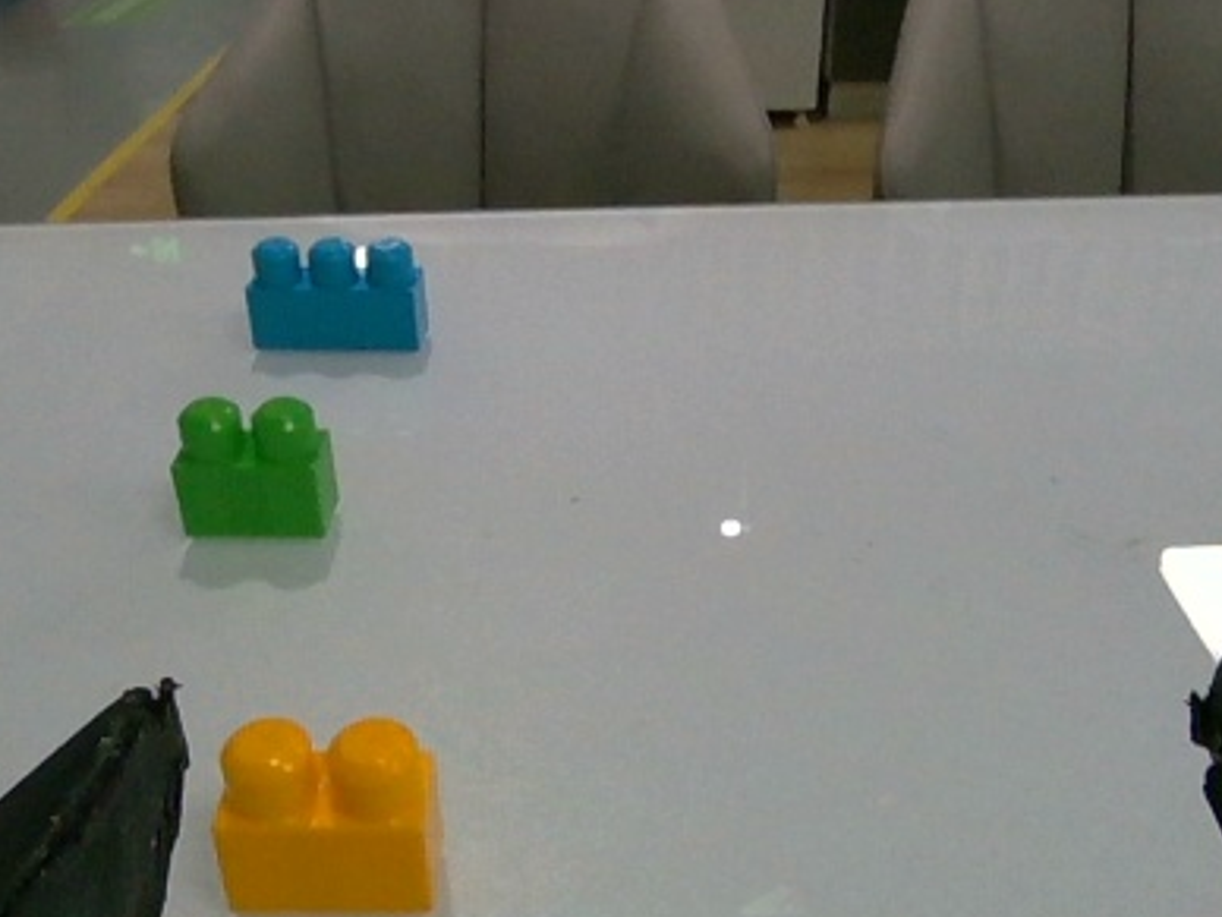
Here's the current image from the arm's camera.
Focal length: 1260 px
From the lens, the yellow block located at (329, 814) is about 36 cm away.
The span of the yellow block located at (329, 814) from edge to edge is 7 cm.
